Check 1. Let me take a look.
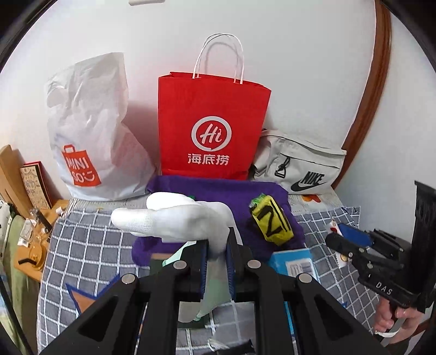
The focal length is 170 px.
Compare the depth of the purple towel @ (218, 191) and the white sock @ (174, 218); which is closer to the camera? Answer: white sock
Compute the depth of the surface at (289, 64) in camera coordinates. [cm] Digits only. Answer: 33.7
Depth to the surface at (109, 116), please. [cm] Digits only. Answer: 21.6
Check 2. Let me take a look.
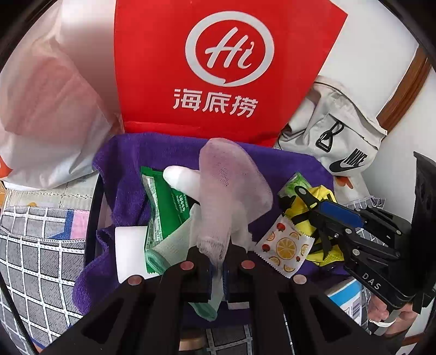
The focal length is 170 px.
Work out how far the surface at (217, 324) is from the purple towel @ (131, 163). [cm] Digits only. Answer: 19.4
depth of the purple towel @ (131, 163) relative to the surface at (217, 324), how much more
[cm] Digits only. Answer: 7.1
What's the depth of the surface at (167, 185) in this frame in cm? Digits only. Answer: 16.3
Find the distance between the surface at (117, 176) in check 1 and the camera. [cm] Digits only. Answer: 29.5
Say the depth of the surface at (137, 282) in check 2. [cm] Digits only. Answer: 6.1
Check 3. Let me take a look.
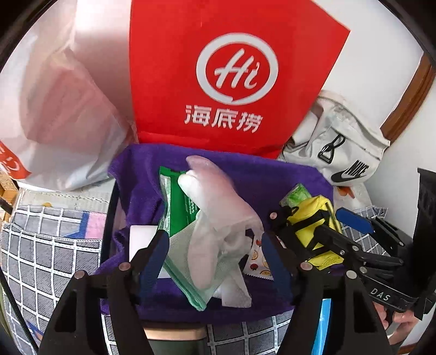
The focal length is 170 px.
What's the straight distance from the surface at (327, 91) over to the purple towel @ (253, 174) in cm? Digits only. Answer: 19.4
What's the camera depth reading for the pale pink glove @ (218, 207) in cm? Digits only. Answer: 15.4
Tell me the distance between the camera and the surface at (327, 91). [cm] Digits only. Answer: 19.1
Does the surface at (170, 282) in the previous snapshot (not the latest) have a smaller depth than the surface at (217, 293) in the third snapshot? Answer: yes
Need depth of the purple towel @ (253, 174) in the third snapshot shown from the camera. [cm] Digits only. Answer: 25.9
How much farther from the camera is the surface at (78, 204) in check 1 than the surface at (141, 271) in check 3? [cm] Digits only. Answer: 25.3
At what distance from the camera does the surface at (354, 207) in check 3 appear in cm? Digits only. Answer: 31.4
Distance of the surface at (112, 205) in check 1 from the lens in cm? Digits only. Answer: 35.2
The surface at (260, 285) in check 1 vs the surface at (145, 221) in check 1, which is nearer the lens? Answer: surface at (260, 285) in check 1
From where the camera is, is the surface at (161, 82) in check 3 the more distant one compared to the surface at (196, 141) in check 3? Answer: no
